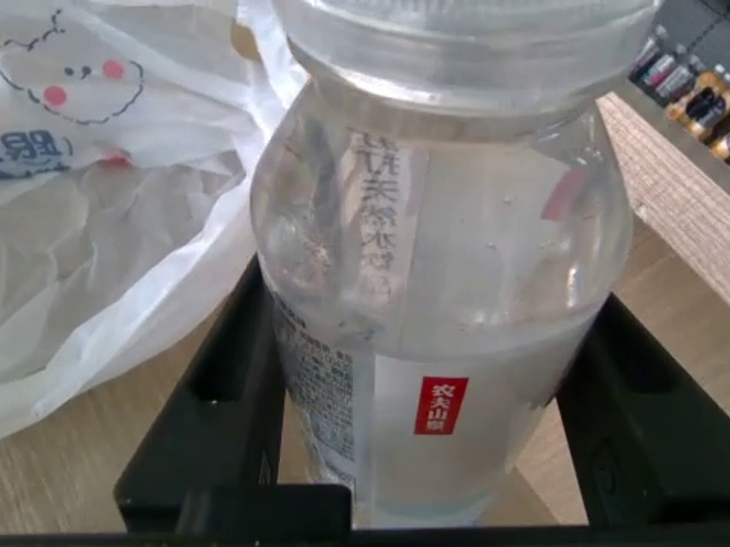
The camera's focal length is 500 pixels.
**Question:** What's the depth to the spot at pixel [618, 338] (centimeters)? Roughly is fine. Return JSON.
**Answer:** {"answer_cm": 9}

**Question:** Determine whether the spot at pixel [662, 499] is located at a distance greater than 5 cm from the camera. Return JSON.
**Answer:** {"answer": true}

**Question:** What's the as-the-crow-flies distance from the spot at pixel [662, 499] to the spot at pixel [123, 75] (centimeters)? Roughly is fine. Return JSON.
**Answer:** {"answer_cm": 42}

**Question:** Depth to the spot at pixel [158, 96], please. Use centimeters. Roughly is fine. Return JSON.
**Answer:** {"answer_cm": 39}

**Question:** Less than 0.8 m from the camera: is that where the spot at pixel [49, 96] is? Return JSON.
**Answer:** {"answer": true}

